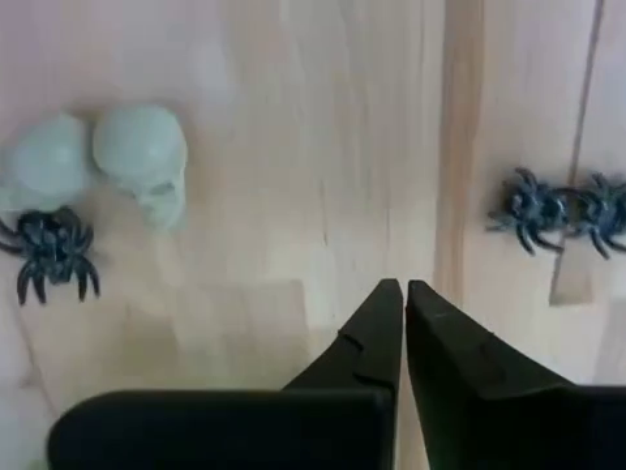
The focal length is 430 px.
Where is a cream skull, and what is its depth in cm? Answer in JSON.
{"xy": [140, 142], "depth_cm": 10.1}
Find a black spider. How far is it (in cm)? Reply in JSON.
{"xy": [50, 240], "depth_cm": 11.7}
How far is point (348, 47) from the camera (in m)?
0.113
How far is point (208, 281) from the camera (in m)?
0.133
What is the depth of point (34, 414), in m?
0.142
